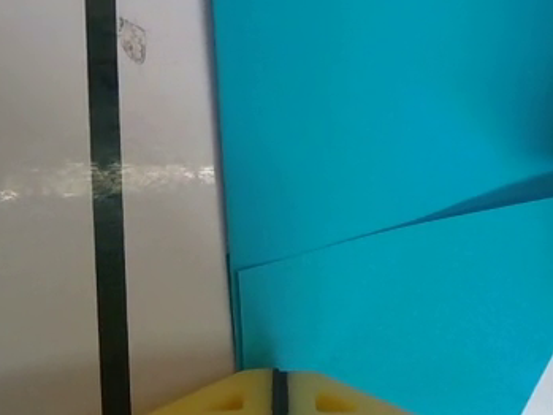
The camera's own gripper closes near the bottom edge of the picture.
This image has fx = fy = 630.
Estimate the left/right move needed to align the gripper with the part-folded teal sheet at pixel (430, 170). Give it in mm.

right: 26mm

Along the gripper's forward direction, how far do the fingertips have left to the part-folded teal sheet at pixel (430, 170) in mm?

31mm

